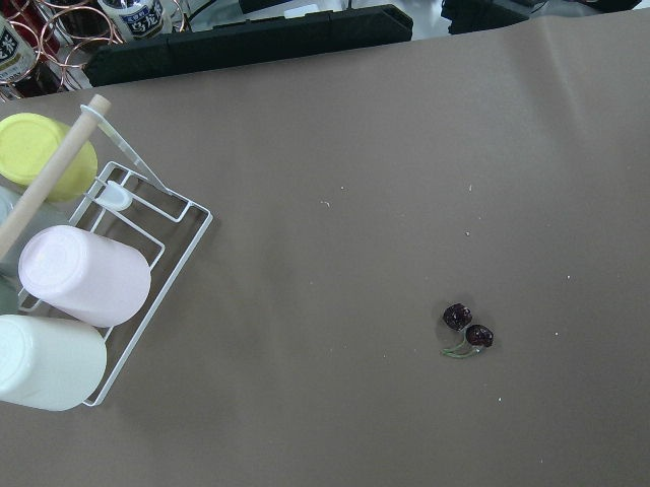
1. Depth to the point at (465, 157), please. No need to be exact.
I'd estimate 55 centimetres.
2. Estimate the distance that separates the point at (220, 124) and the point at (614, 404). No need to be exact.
52 centimetres
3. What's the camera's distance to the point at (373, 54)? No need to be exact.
It's 58 centimetres away.
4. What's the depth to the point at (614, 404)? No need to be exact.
The depth is 48 centimetres.
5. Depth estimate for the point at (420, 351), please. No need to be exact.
Roughly 49 centimetres.
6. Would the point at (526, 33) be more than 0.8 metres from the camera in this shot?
nope
